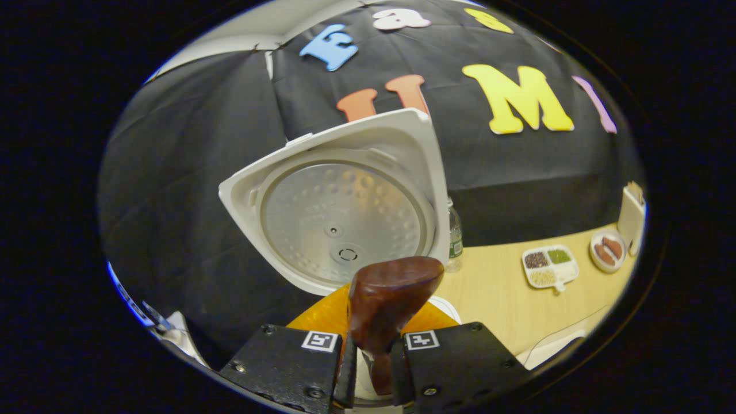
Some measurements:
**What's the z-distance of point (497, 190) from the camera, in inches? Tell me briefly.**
The estimated depth of point (497, 190) from the camera is 19.3 inches.

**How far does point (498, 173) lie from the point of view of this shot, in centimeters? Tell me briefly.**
The z-distance from the camera to point (498, 173) is 47.4 centimeters.

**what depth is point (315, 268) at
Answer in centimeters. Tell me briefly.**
From the lens, point (315, 268) is about 20.9 centimeters away.

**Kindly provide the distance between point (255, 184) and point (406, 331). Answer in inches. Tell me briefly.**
The vector from point (255, 184) to point (406, 331) has a length of 7.9 inches.

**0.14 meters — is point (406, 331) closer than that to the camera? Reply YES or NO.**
YES.

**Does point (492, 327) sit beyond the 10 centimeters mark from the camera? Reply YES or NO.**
YES.

